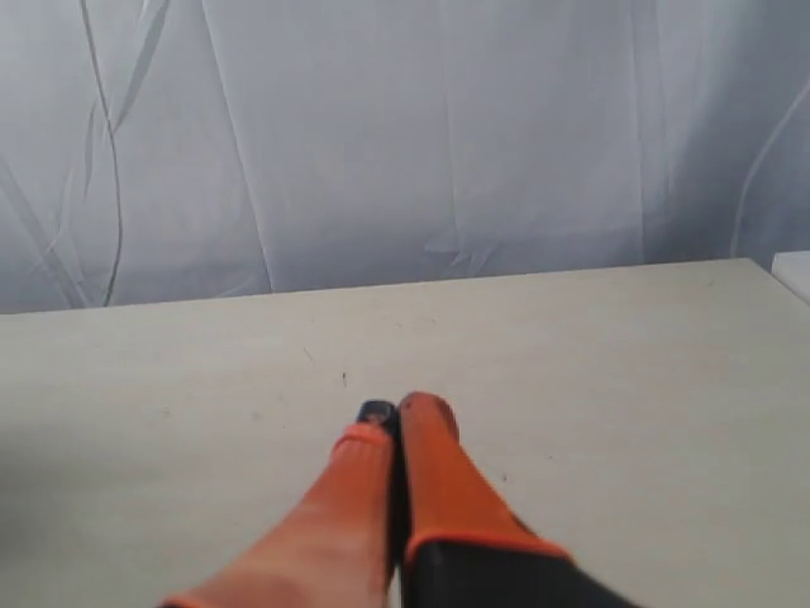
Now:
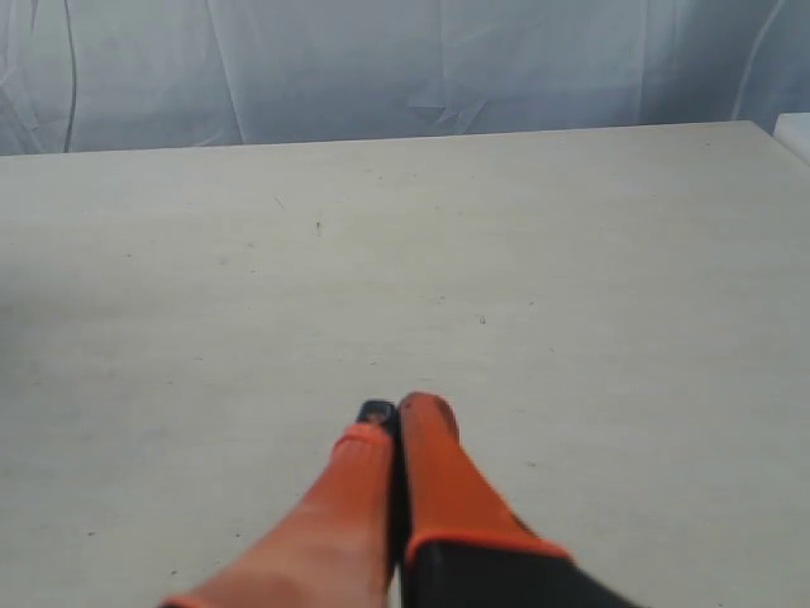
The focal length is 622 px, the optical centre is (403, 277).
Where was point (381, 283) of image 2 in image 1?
hidden
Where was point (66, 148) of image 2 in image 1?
[107, 300]
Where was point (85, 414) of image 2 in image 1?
[125, 583]
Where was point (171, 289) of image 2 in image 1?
[206, 446]
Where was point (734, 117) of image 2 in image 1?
[732, 254]
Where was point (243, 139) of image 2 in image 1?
[272, 288]
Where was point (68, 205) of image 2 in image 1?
[111, 360]
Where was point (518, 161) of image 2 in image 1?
[530, 305]
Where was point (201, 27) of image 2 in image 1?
[237, 190]
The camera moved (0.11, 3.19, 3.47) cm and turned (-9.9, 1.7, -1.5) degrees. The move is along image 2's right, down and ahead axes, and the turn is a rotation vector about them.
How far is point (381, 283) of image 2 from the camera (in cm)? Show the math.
Same point in image 1: hidden, so can't triangulate
Depth by eye ≈ 43.6 cm
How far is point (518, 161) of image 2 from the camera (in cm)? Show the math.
Same point in image 1: (530, 305)
Lens distortion: small
Corrected for the turn = (530, 305) rotated by (9.9, -1.7, 1.5) degrees = (512, 200)
Disparity in y = 200 − 161 = 39 px
Pixels from centre = 200 − 277 = -77 px
Depth = (focal length × move down − pixels from centre × move ahead) ÷ disparity = (622 × 3.19 − (-77) × 3.47) ÷ 39 = (1984.18 − (-267.19)) ÷ 39 = 2251.37 ÷ 39 = 57.7 cm
